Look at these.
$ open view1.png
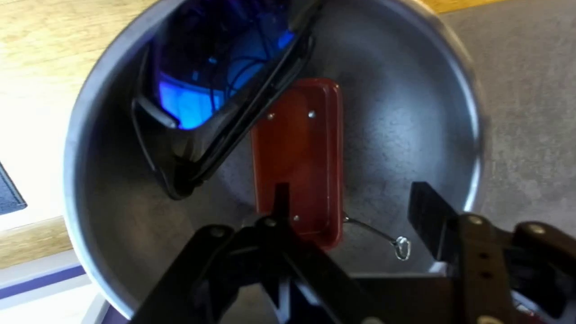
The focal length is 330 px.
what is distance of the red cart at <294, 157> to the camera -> Roughly 20.1 cm
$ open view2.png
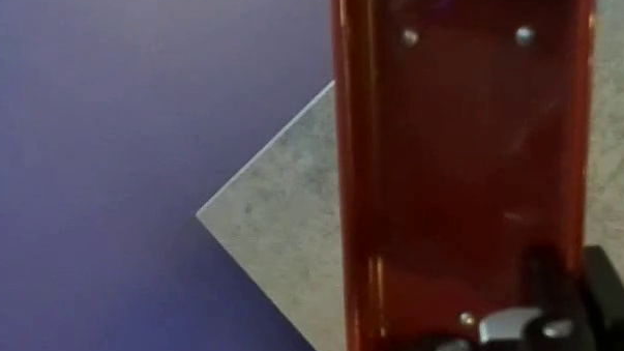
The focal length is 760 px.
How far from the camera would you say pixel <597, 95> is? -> Roughly 22.3 cm
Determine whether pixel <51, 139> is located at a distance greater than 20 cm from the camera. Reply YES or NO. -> YES
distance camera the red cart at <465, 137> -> Roughly 15.9 cm
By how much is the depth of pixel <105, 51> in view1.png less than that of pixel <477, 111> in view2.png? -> 3.1 cm
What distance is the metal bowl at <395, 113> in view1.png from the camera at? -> Roughly 20.3 cm
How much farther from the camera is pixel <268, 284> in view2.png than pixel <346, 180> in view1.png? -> 6.0 cm
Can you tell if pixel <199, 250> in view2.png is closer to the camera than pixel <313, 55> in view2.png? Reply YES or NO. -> NO
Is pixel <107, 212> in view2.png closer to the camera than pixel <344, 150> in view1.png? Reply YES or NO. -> NO
